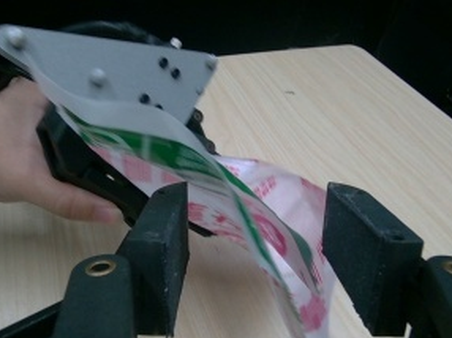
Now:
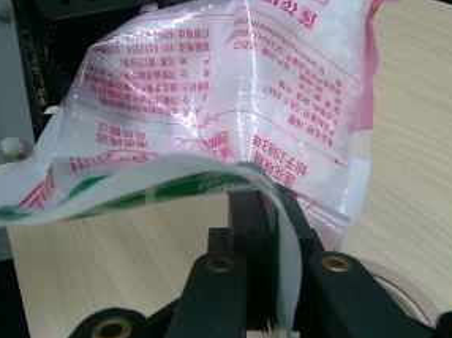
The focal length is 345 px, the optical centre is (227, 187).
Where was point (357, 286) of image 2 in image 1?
on the gripper
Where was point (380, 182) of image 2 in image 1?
hidden
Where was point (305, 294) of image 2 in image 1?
on the gripper
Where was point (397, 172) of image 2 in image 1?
hidden
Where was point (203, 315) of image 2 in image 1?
on the gripper
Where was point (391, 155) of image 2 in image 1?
hidden
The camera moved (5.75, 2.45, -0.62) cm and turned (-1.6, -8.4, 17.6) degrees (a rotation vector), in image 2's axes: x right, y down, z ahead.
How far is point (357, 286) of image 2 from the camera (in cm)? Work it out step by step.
Same point in image 1: it moves with the camera, so can't triangulate
Depth ≈ 6.5 cm
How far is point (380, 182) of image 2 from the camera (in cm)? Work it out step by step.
Same point in image 1: hidden, so can't triangulate
Depth ≈ 29.3 cm
